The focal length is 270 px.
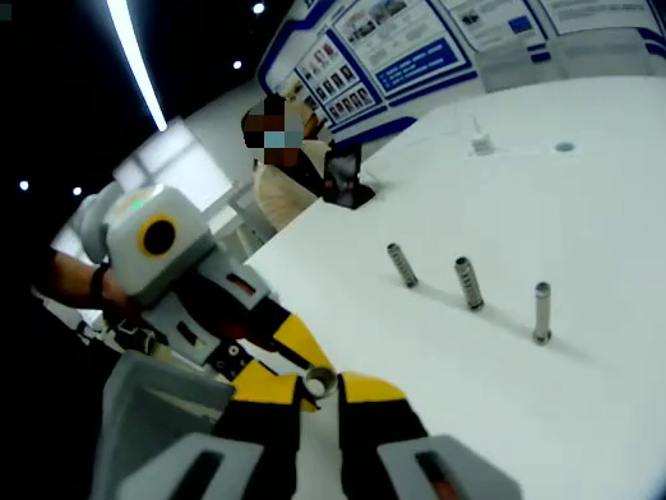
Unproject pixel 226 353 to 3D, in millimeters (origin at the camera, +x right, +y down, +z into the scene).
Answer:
(-62, 61, 140)

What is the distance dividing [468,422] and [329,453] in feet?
0.383

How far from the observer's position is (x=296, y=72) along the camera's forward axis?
3.229m

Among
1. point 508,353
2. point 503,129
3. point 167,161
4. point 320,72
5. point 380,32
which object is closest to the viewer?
point 508,353

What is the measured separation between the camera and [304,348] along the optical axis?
145 millimetres

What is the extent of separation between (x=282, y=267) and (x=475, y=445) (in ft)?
1.630

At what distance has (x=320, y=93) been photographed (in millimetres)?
3267

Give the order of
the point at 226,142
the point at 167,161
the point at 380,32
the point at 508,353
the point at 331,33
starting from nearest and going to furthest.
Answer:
the point at 508,353
the point at 380,32
the point at 331,33
the point at 167,161
the point at 226,142

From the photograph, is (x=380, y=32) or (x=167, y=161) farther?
(x=167, y=161)

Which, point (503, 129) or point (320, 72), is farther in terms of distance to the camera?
point (320, 72)

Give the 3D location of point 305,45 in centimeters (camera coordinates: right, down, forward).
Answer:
(-31.6, -261.0, 267.4)

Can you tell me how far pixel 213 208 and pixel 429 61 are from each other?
375.7 cm

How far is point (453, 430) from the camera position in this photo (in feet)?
0.478

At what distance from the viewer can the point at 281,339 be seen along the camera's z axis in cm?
14.6

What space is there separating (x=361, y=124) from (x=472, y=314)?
3448mm

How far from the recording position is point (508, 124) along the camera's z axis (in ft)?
1.585

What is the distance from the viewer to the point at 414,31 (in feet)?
5.477

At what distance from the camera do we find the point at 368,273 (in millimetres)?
370

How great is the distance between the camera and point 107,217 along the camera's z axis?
4.83 inches

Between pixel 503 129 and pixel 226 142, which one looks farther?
pixel 226 142

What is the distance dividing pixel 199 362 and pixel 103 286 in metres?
0.168

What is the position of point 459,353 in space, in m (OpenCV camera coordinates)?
(0.108, 0.087, 0.196)

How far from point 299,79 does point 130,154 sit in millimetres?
3043
